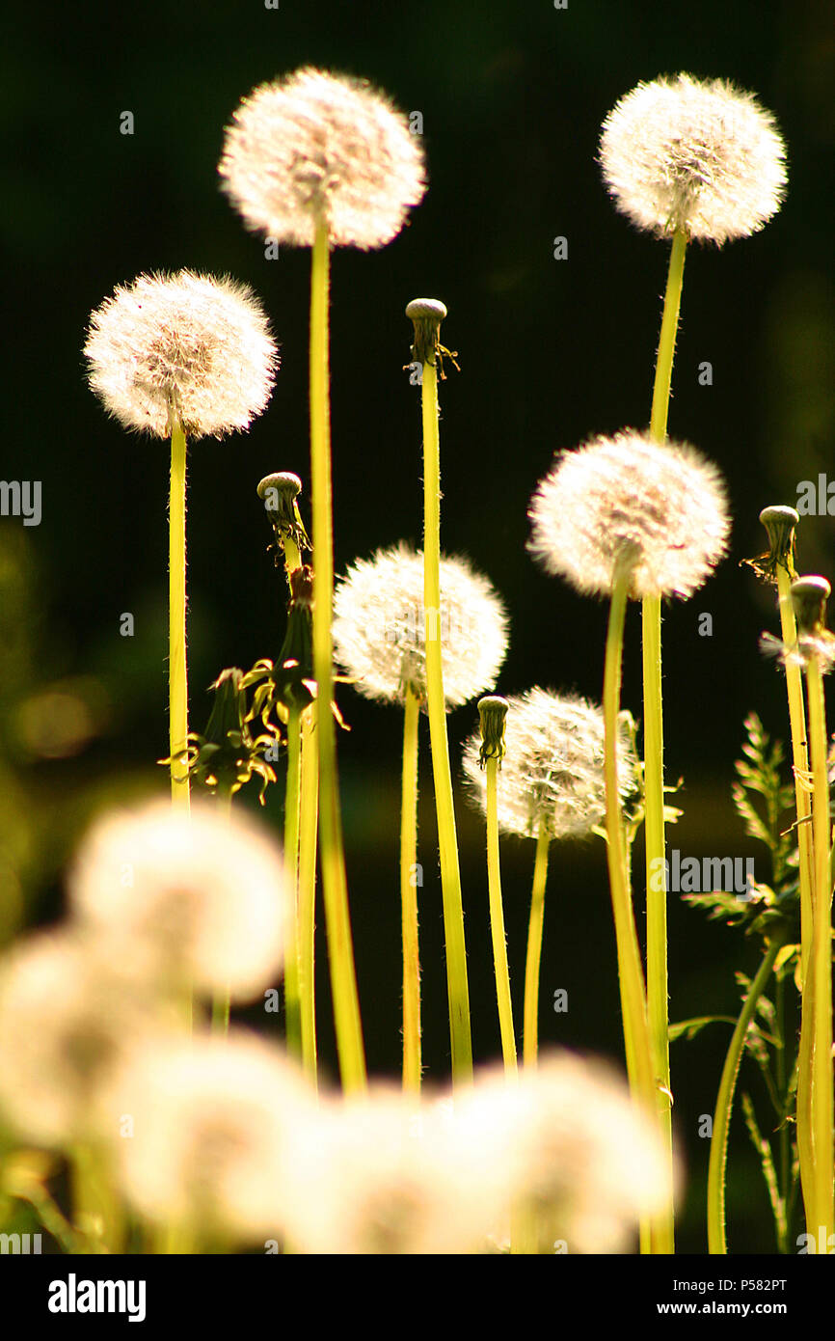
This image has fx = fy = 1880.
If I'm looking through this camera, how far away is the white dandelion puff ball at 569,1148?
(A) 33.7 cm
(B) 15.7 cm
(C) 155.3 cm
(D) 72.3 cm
(A) 33.7 cm
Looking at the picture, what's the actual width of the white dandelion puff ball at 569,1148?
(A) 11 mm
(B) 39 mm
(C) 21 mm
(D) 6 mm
(B) 39 mm
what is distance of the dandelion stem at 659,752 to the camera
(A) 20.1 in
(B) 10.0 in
(A) 20.1 in
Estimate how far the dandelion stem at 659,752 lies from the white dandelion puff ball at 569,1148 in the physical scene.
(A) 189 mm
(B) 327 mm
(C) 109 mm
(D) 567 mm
(A) 189 mm
